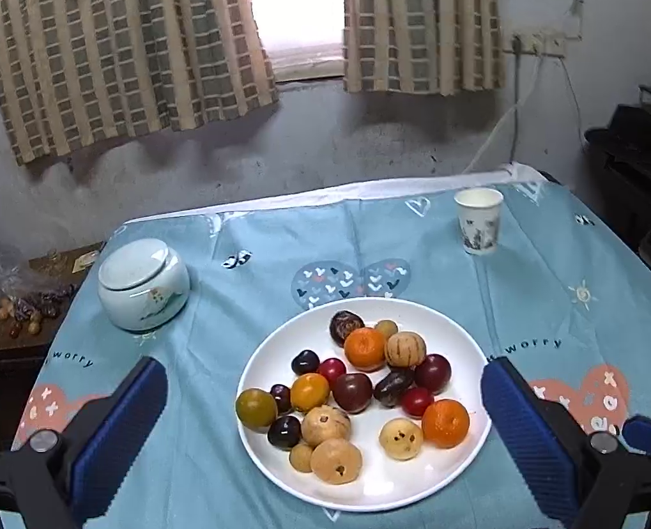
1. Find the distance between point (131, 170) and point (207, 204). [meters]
Roughly 0.276 m.
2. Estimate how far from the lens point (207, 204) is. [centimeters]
It's about 122.2 cm away.
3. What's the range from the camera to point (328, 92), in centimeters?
Its depth is about 105.7 cm.
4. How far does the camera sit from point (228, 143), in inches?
44.0 in or so.
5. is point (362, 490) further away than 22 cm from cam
yes
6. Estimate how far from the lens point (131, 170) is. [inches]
44.2 in from the camera.
